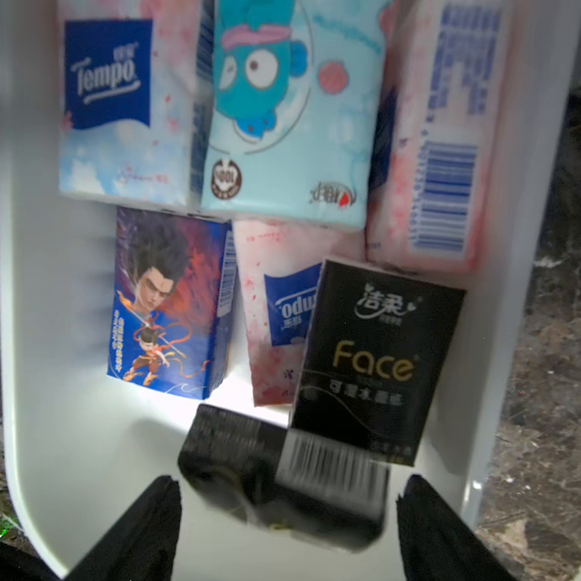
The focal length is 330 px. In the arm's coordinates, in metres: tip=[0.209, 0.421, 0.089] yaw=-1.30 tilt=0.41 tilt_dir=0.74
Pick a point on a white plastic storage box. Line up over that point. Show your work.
White plastic storage box: pixel (92, 433)
Going straight down, the gripper lands at: (292, 462)
Error right in the image ≈ -0.094 m
Error up in the image ≈ -0.010 m (measured parallel to the ground, though from here the point appears above the landing spot)
Image right, in the arm's axes = (cos(yaw), sin(yaw)) = (cos(-1.30), sin(-1.30)) = (0.267, -0.964)
Image up, in the arm's axes = (-sin(yaw), cos(yaw)) = (0.964, 0.267)
Move = error right × image right + error up × image up = -0.094 × (0.267, -0.964) + (-0.010) × (0.964, 0.267) = (-0.035, 0.088) m
New position = tip + move = (0.209, 0.421) + (-0.035, 0.088) = (0.174, 0.509) m
Length of the move = √((-0.035)² + 0.088²) = 0.095 m
Lined up before moving (within 0.02 m)? 0.095 ≥ 0.02, so no
